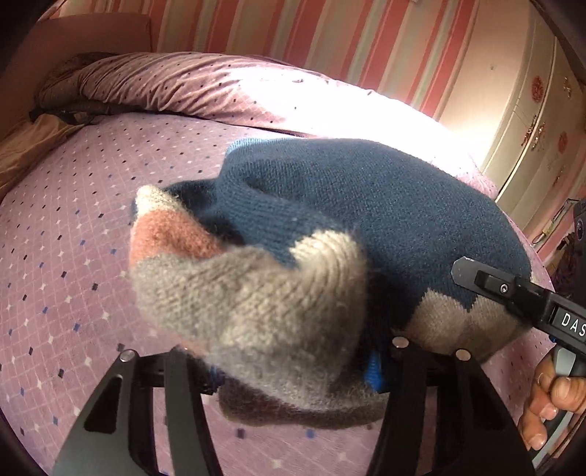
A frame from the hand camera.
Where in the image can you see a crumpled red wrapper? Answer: not in the image
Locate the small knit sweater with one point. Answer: (385, 219)
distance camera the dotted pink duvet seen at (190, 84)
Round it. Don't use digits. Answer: forty-four centimetres
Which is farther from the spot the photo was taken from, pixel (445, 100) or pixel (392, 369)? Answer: pixel (445, 100)
